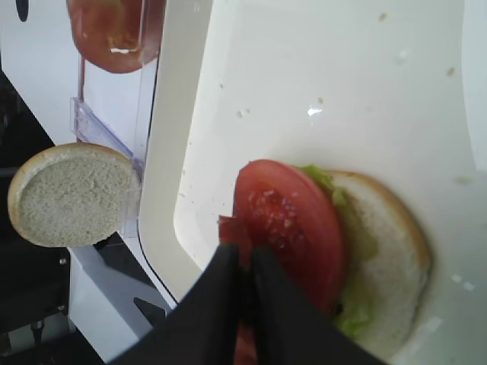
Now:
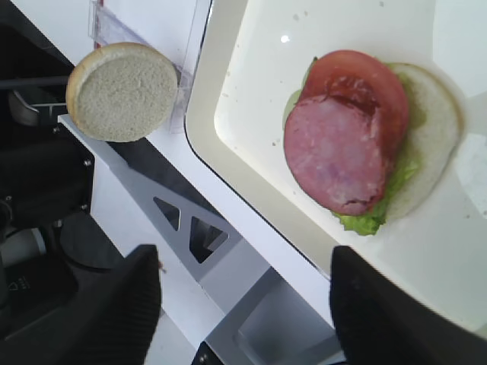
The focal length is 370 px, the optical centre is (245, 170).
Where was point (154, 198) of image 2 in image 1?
[135, 298]
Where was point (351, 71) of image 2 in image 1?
[273, 186]
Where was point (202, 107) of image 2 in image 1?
[156, 209]
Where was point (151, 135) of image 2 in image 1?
[123, 233]
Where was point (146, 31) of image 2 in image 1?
[116, 127]
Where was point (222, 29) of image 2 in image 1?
[168, 127]
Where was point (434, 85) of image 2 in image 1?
[381, 204]
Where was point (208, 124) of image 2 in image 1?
[167, 227]
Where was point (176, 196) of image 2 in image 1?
hidden
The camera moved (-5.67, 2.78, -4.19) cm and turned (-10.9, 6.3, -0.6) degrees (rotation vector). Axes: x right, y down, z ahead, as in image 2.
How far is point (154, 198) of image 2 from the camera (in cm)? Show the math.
In image 1: (135, 298)
Lens distortion: small
Corrected for the turn = (135, 298) rotated by (10.9, -6.3, 0.6) degrees = (94, 225)
Disparity in x = 94 - 154 = -60 px
Pixels from centre = 94 - 245 = -151 px
Depth = (focal length × move right - pixels from centre × move ahead) / disparity = (370 × (-5.67) - (-151) × (-4.19)) / (-60) = (-2097.9 - 632.69) / (-60) = -2730.59 / (-60) = 45.5 cm
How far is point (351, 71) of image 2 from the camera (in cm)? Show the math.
In image 1: (273, 186)
Lens distortion: small
Corrected for the turn = (273, 186) rotated by (10.9, -6.3, 0.6) degrees = (232, 115)
Disparity in x = 232 - 351 = -119 px
Pixels from centre = 232 - 245 = -13 px
Depth = (focal length × move right - pixels from centre × move ahead) / disparity = (370 × (-5.67) - (-13) × (-4.19)) / (-119) = (-2097.9 - 54.47) / (-119) = -2152.37 / (-119) = 18.1 cm
